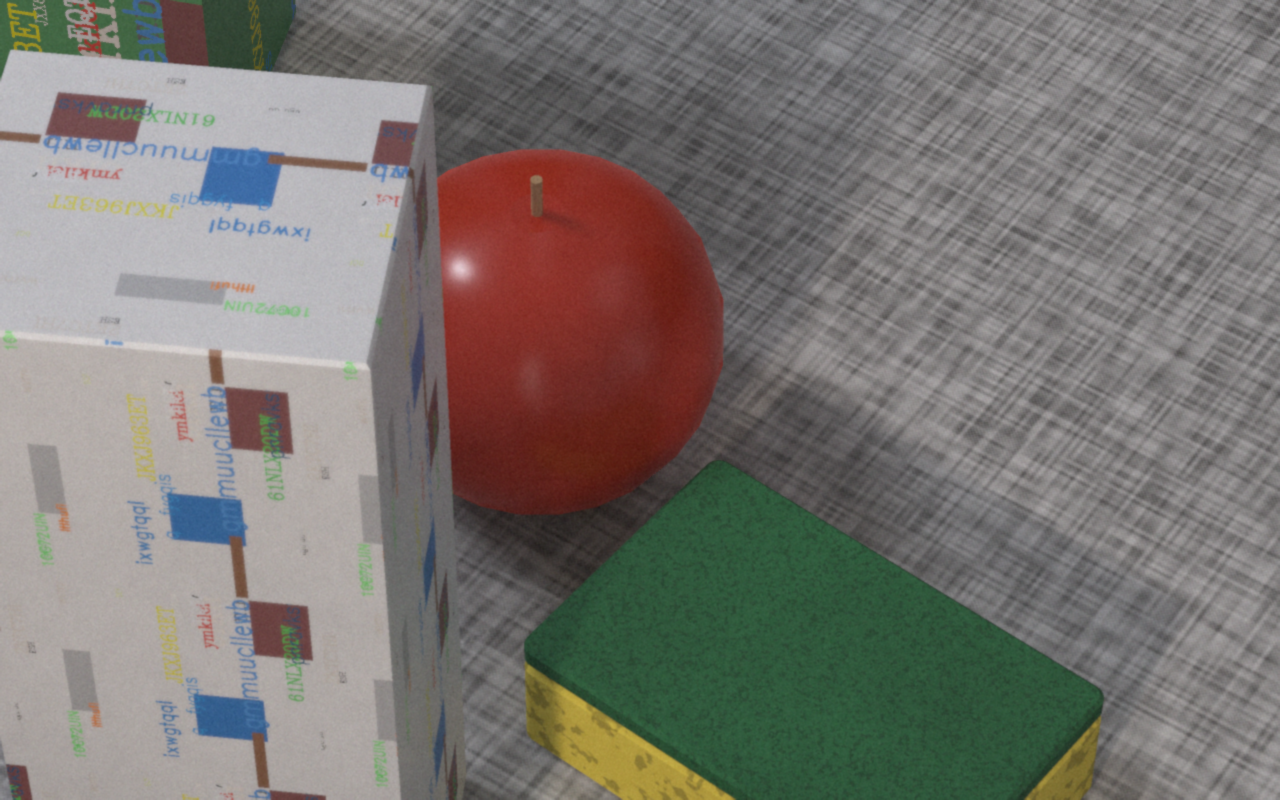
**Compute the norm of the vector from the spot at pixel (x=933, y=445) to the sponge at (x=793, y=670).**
Approximately 10.2 centimetres

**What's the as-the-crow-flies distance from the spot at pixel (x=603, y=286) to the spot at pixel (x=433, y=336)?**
Approximately 12.4 centimetres

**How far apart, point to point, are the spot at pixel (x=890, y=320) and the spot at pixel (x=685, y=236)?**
Approximately 8.5 centimetres

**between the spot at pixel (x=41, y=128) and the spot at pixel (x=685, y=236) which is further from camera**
The spot at pixel (x=685, y=236)

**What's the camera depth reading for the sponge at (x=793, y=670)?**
Approximately 84.1 centimetres

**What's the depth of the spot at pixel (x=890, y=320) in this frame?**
Approximately 95.0 centimetres

